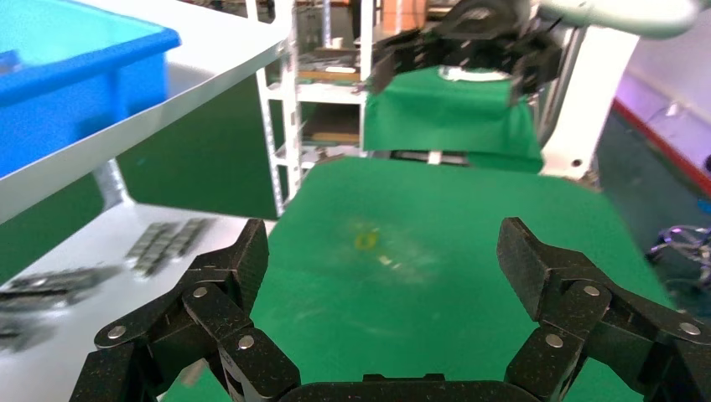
What distance is there between the spot at pixel (677,249) and the spot at pixel (609,240)?
(A) 118cm (B) 203cm
B
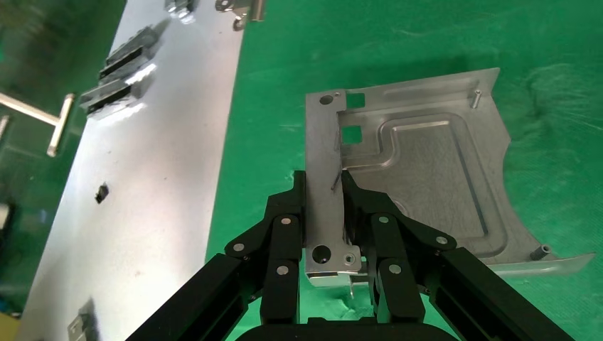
What distance is there between the spot at pixel (102,218) and the spot at pixel (345,18)?
(A) 59cm (B) 190cm (C) 106cm
A
